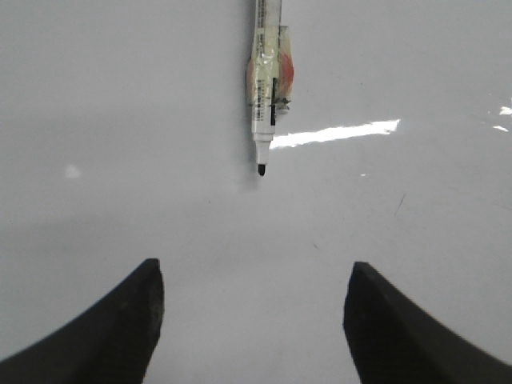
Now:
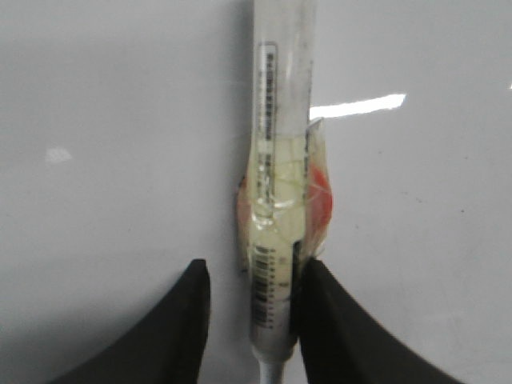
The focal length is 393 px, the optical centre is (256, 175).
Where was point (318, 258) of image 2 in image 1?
[282, 112]
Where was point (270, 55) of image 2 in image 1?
out of view
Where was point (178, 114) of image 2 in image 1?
[212, 34]
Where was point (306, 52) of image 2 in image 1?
out of view
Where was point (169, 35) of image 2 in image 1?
out of view
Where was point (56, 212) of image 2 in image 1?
[150, 82]
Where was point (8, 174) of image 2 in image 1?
[128, 62]
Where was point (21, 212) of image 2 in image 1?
[133, 82]
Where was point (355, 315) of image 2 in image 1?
on the gripper
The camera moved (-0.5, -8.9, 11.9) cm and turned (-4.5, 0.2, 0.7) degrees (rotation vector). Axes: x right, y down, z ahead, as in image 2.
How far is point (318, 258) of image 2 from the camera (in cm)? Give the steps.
Match in image 1: (282, 112)
Lens distortion: small
Without the rotation = (282, 112) rotated by (4.5, -0.2, -0.7) degrees = (280, 80)
Disparity in y = 80 − 258 = -178 px
Pixels from centre = 80 − 175 = -95 px
Depth = (focal length × move down − pixels from centre × move ahead) ÷ disparity = (393 × (-8.9) − (-95) × 11.9) ÷ (-178) = (-3497.7 − (-1130.5)) ÷ (-178) = -2367.2 ÷ (-178) = 13.3 cm
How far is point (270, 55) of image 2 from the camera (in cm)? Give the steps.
Match in image 1: out of view, so can't triangulate
Depth by eye ≈ 9.6 cm
